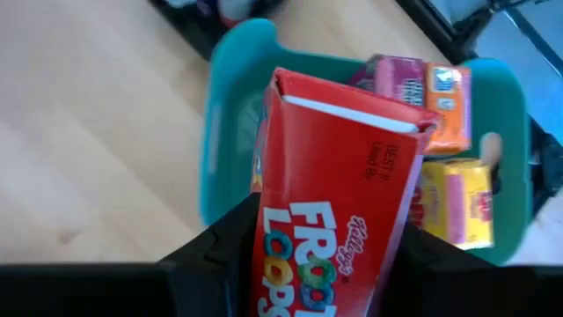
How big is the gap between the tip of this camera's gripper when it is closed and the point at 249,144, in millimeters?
215

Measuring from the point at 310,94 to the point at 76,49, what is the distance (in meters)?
0.34

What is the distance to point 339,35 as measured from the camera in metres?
0.36

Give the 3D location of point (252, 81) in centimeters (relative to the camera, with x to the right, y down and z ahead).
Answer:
(-2.7, -7.6, 29.0)

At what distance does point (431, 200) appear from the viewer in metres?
0.23

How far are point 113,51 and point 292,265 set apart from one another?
33.7cm

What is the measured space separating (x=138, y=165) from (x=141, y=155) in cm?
1.1

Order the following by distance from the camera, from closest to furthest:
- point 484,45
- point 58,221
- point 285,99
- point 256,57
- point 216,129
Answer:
point 285,99 → point 216,129 → point 256,57 → point 58,221 → point 484,45

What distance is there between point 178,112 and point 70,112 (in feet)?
0.35

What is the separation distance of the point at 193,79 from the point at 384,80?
0.673 ft

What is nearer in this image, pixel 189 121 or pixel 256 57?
pixel 256 57

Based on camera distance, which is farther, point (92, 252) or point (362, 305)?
point (92, 252)

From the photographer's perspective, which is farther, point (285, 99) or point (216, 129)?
point (216, 129)

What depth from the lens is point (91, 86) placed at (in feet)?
0.98

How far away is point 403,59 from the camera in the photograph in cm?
22.8

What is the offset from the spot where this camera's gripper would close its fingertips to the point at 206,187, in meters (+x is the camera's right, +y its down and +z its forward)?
(-0.062, 0.004, 0.092)

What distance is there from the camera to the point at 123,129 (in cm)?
30.3

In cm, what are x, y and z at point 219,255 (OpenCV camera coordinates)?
(-1.3, 2.1, 6.1)

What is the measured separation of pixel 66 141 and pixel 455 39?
47.2cm

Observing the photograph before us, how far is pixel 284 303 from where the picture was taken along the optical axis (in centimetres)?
6.1

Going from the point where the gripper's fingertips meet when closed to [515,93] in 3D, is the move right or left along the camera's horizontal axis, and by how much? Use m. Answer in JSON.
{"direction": "right", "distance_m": 0.210}

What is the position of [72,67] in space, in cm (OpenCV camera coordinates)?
(-21.8, -9.3, 29.8)

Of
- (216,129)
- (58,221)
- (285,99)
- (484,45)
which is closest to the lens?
(285,99)

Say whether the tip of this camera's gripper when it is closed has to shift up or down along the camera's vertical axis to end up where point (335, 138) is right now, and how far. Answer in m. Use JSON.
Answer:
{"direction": "up", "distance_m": 0.022}

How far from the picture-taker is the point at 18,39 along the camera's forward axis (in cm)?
29.0

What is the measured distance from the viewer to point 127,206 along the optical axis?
0.30m

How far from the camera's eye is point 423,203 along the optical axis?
0.23 meters
